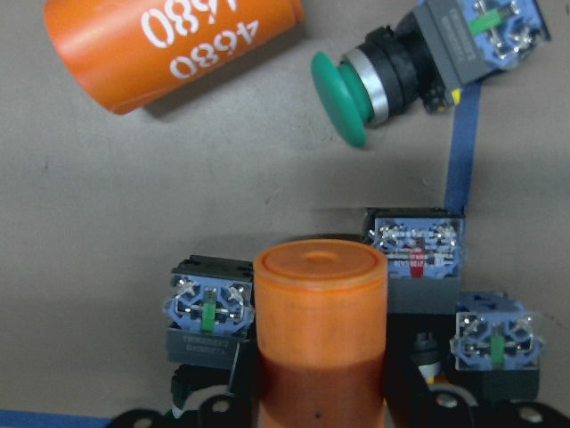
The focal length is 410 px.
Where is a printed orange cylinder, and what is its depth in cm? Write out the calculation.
Location: (321, 294)
Opposite edges: (257, 333), (385, 333)
Span in the image = 385 - 257 = 128 px
True span: about 4.2 cm
Depth = focal length * true span / span in the image = 410 * 4.2 / 128 = 13.5 cm
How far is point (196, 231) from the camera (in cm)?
19.1
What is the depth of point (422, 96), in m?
0.169
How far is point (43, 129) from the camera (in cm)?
18.6
